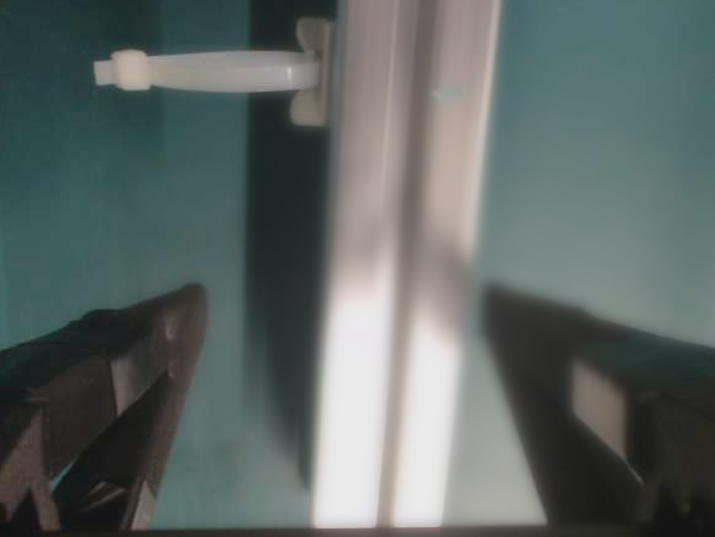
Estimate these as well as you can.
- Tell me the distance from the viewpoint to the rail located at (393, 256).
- From the viewpoint of this photo, the rail located at (393, 256) is 0.149 m away.
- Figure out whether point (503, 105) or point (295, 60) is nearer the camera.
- Weighing point (295, 60) against point (503, 105) for camera distance, the nearer is point (295, 60).
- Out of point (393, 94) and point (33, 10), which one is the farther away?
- Of point (393, 94) and point (33, 10), the one farther from the camera is point (33, 10).
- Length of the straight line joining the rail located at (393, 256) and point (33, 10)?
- The rail located at (393, 256) and point (33, 10) are 0.111 m apart.
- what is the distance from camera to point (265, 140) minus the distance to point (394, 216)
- Depth-wise, point (265, 140) exceeds point (394, 216) by 0.047 m.
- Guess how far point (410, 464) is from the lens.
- The range from the camera to point (410, 464) is 0.158 m.
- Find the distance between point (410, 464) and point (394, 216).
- Measured in 3D, the distance from point (410, 464) to point (394, 216) is 0.051 m.
